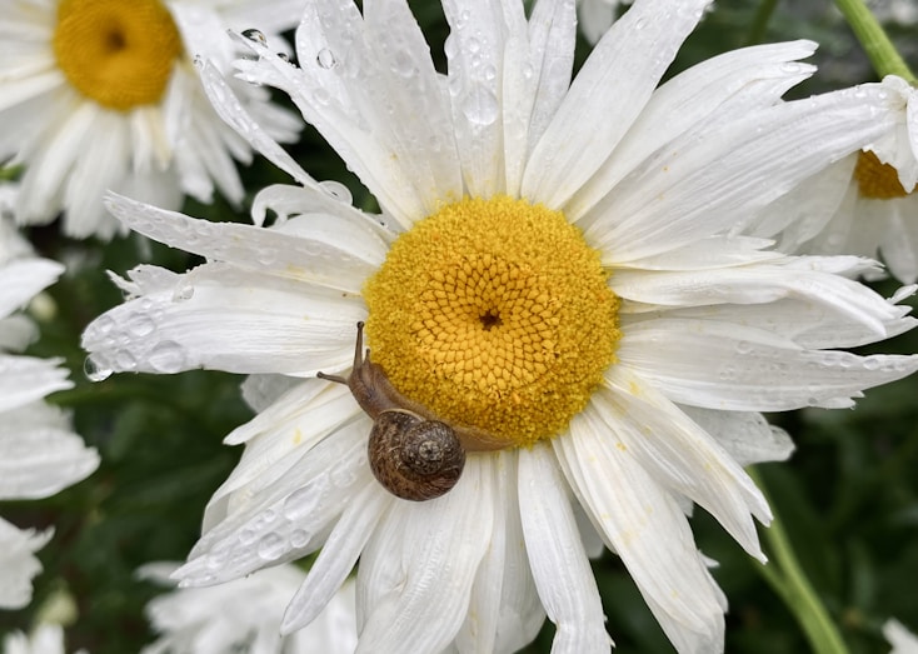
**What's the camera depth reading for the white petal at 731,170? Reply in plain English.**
Roughly 149 millimetres from the viewpoint.

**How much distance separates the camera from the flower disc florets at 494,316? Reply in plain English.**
Roughly 161 millimetres from the viewpoint.

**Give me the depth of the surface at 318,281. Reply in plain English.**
Maybe 162 millimetres.

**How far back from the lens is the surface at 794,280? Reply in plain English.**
Close to 145 millimetres.

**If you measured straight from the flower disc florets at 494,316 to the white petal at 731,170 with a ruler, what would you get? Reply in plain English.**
That's roughly 32 millimetres.

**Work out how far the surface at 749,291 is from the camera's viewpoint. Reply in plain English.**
I'd estimate 147 millimetres.

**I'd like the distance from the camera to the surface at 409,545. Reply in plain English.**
Close to 162 millimetres.

